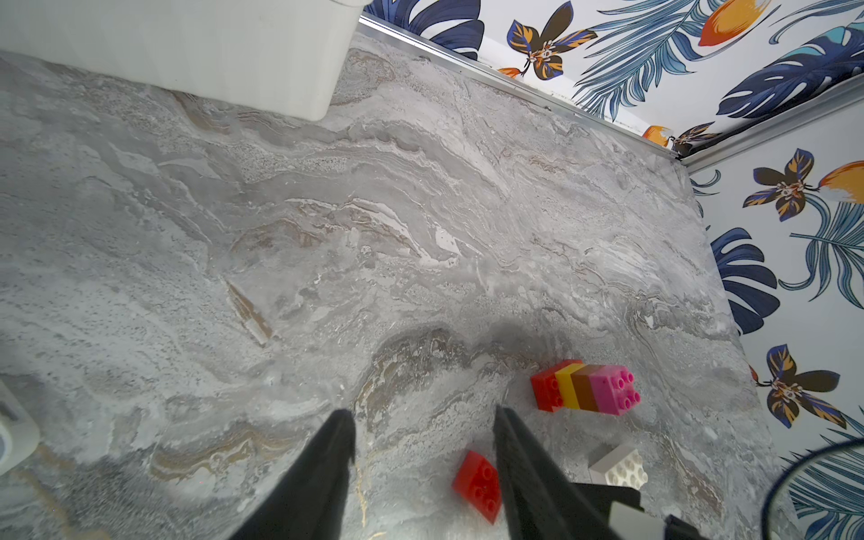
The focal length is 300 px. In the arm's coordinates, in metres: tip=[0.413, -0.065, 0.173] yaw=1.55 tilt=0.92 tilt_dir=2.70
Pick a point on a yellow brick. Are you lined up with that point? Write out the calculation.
Yellow brick: at (565, 383)
Going straight down, the gripper lands at: (327, 395)
Error right in the image ~ 0.222 m
Error up in the image ~ 0.004 m
Image right, in the arm's axes = (cos(yaw), sin(yaw)) = (cos(1.55), sin(1.55)) = (0.021, 1.000)
Image up, in the arm's axes = (-sin(yaw), cos(yaw)) = (-1.000, 0.021)
Move = error right * image right + error up * image up = 0.222 * (0.021, 1.000) + 0.004 * (-1.000, 0.021) = (0.001, 0.222) m
Target = tip + move = (0.413, -0.065) + (0.001, 0.222) = (0.414, 0.157) m
Length of the move = sqrt(0.001**2 + 0.222**2) = 0.222 m
Lined up (within 0.02 m)? 0.222 >= 0.02, so no
